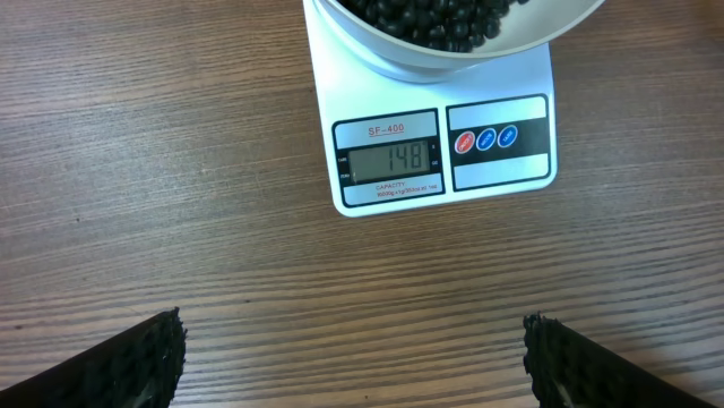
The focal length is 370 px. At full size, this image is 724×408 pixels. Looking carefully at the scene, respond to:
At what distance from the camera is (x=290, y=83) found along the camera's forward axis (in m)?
0.249

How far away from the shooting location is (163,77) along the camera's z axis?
0.802ft

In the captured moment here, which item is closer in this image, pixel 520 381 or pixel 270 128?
pixel 270 128

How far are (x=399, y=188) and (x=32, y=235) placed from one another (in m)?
0.249

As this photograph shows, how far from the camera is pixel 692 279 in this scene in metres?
0.274

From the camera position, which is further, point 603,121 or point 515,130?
point 603,121

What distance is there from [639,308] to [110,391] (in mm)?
330

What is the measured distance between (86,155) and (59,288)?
93mm

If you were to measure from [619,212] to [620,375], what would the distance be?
24.7 cm

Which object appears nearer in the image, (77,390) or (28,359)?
(77,390)

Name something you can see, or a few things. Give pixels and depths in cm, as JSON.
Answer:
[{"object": "scale", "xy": [505, 170], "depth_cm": 24.3}, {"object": "bowl", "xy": [430, 51], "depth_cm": 15.0}]

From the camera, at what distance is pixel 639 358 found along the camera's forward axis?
276 mm

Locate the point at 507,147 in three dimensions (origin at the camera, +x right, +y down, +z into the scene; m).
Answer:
(0.095, -0.037, 0.241)

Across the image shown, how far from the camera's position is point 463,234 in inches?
10.32

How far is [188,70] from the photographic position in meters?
0.245

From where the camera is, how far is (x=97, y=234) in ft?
0.813

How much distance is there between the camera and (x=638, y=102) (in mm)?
264

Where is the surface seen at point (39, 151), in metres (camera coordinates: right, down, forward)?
(-0.216, -0.036, 0.242)
